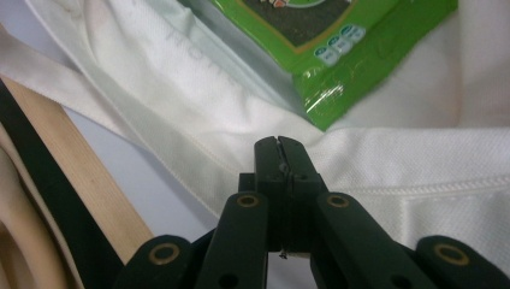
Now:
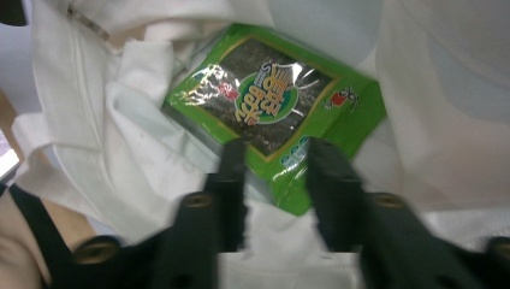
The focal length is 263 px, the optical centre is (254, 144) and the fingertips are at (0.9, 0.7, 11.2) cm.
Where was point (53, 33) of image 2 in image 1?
out of view
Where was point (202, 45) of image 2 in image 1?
out of view
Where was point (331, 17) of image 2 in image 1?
out of view
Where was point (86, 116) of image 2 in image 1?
out of view
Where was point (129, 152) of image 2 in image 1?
[117, 25]
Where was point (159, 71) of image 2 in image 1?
out of view
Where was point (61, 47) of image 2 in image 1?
out of view
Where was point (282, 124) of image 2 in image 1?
[319, 9]
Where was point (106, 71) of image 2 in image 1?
out of view
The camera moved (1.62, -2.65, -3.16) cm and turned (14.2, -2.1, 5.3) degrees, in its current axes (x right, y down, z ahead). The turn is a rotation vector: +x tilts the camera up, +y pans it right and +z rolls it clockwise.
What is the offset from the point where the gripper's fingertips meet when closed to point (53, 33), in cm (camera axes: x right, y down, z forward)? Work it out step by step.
Same point in image 1: out of view, so can't triangulate
Depth by eye ≈ 18.2 cm
Right of the camera ≈ -14.1 cm
Down from the camera ≈ -7.8 cm
Offset = (right, down, depth) − fingertips = (-14.1, -7.8, 18.2) − (0.9, 0.7, 11.2) = (-15.0, -8.5, 7.0) cm
Between the fingers? no
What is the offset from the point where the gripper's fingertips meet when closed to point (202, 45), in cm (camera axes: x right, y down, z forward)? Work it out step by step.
Same point in image 1: out of view, so can't triangulate
Depth by eye ≈ 25.2 cm
Right of the camera = (x − centre x) × depth ÷ focal length = (202 − 254) × 25.2 ÷ 263 = -5.0 cm
Down from the camera = (y − centre y) × depth ÷ focal length = (45 − 144) × 25.2 ÷ 263 = -9.5 cm
Offset = (right, down, depth) − fingertips = (-5.0, -9.5, 25.2) − (0.9, 0.7, 11.2) = (-5.9, -10.2, 14.0) cm
Between the fingers? no
